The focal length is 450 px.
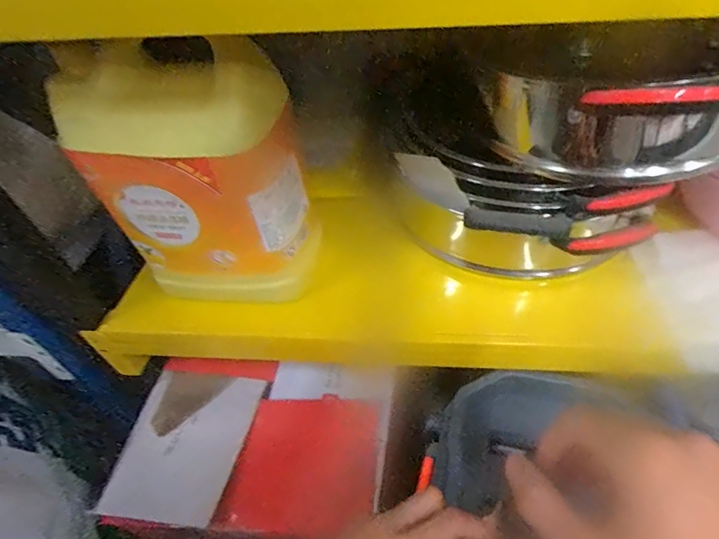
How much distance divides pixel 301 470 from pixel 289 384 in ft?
0.36

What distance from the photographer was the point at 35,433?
1.942ft

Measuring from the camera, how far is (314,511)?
52.8 cm

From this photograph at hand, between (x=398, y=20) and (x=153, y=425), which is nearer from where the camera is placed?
(x=398, y=20)

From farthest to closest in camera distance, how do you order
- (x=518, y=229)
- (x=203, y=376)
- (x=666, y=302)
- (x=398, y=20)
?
(x=203, y=376), (x=666, y=302), (x=518, y=229), (x=398, y=20)

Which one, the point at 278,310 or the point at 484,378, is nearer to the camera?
the point at 484,378

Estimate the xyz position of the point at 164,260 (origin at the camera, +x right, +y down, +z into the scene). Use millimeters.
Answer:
(-201, -9, 495)

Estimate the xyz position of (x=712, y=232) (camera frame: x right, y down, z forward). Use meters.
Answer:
(0.422, -0.044, 0.504)

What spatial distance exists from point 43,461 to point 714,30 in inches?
33.13

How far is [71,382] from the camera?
67.4 cm

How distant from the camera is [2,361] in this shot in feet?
2.06

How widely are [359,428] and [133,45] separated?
451 mm

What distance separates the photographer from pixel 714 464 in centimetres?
17.5

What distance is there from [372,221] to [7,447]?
483mm

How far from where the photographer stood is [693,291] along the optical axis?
0.46 meters

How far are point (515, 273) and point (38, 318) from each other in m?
0.60

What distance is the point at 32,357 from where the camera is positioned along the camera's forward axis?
630 mm

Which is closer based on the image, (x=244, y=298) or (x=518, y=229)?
(x=518, y=229)

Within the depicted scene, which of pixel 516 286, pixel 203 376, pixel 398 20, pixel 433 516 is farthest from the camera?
pixel 203 376

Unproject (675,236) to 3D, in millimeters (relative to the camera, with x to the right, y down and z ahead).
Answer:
(379, -39, 508)

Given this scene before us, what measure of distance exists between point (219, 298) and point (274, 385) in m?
0.14

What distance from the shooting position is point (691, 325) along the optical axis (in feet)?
1.44

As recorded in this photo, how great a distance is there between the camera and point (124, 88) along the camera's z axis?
381mm
